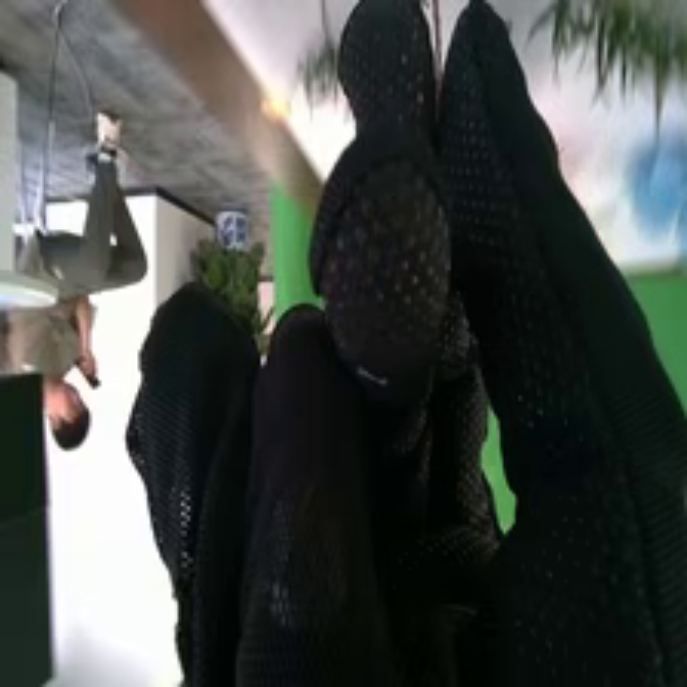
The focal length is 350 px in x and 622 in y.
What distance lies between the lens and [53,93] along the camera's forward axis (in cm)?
177.7

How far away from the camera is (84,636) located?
103.39 inches

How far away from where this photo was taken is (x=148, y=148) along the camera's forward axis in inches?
86.73

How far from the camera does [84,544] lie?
264.3 centimetres

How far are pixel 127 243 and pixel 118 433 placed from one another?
3.086 feet

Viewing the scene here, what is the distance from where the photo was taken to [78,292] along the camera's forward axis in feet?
6.594

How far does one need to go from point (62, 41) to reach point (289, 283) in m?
1.210

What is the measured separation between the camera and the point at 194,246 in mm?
2968

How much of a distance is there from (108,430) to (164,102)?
5.255ft

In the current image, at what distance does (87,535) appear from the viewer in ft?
8.668

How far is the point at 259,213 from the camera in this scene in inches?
115.49

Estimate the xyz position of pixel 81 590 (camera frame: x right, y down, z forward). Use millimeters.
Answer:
(-2042, 1081, 2639)

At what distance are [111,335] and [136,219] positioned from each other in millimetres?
542

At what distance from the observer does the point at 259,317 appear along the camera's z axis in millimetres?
2952

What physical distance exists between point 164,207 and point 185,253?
10.58 inches

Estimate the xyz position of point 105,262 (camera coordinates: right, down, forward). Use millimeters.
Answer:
(-1386, -254, 1976)

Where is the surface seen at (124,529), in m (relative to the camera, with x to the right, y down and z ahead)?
(-1.688, 0.804, 2.604)

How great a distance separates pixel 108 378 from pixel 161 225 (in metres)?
0.777
